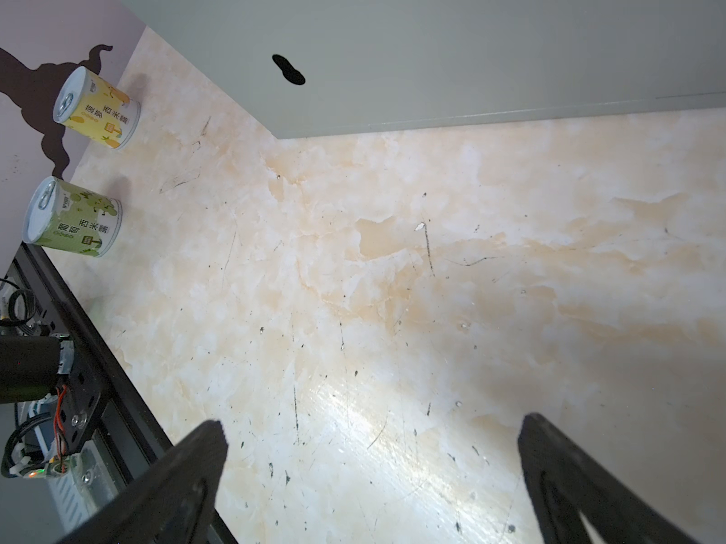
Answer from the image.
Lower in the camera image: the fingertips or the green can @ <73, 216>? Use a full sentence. The fingertips are lower in the camera image.
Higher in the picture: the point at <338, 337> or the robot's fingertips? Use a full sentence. The point at <338, 337> is higher in the picture.
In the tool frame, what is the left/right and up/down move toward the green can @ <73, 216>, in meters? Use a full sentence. The gripper should go 0.330 meters to the left and 0.028 meters down.
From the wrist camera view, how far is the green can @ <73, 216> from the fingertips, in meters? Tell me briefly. That's about 0.425 meters.
